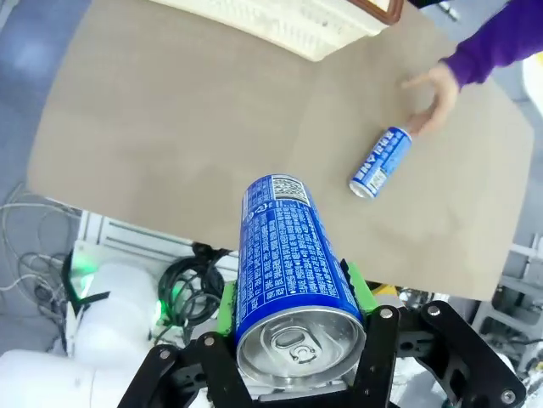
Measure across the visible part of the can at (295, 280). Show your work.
Physical size ≈ 4.4 cm
Edge pixels: (237, 280), (346, 280)
Apparent size = 346 − 237 = 109 px
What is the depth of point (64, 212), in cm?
114.3
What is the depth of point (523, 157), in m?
0.718
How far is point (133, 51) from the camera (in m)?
0.380
